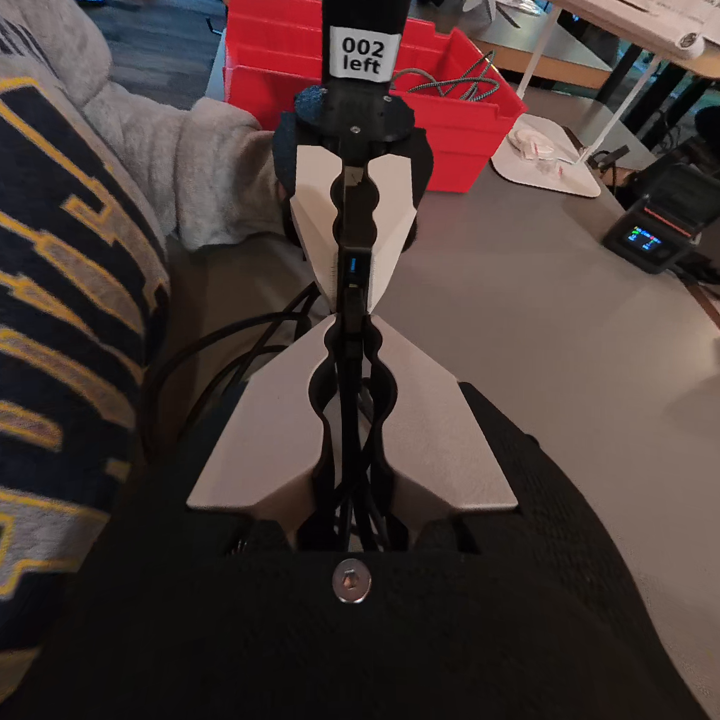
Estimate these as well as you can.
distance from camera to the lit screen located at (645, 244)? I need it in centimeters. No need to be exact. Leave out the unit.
39
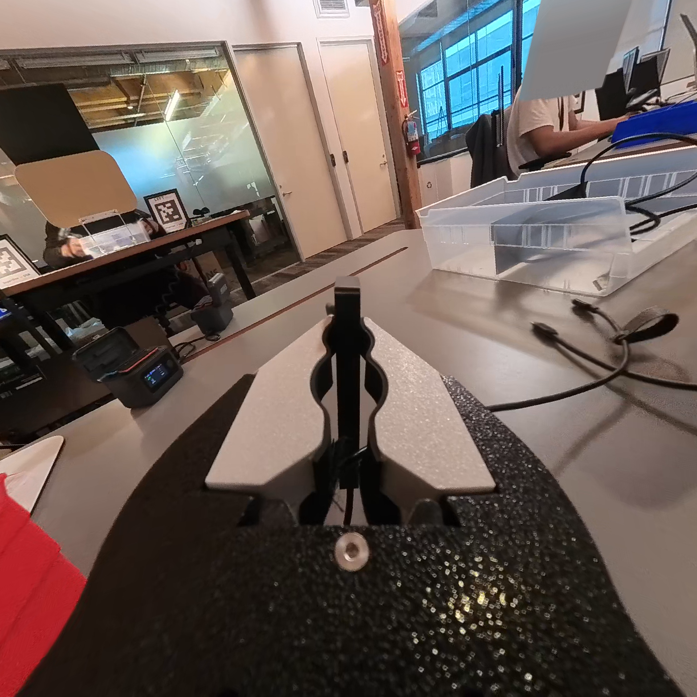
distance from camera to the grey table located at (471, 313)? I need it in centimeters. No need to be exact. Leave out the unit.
36
